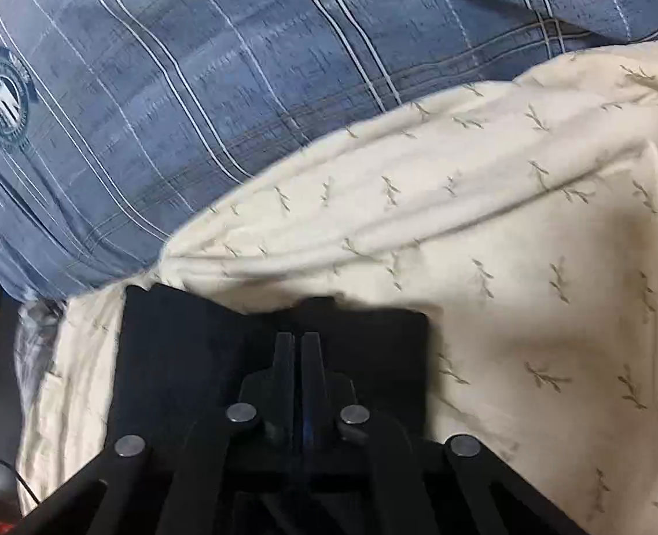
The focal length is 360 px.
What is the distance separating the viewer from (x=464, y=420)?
17.7 cm

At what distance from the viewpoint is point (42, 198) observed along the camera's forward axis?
40.0 cm

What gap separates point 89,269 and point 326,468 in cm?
58.6

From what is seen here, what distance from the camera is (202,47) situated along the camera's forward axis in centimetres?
27.3

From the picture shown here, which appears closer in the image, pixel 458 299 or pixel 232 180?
pixel 458 299

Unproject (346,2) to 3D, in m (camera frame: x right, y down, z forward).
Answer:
(0.020, -0.219, 0.236)

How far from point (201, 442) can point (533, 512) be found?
2.82 inches

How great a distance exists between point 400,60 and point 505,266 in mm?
196

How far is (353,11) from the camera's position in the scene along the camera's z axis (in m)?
0.24

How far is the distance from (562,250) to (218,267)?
0.29m

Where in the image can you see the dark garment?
(184,350)

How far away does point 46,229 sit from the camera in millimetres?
439

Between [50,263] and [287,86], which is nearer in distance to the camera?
[287,86]

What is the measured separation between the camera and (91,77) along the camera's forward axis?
28.8 centimetres

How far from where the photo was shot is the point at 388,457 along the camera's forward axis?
0.07 metres

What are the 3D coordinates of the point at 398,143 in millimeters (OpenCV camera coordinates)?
(58, -101, 277)

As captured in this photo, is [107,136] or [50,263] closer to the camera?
[107,136]

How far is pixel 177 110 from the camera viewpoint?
1.045ft
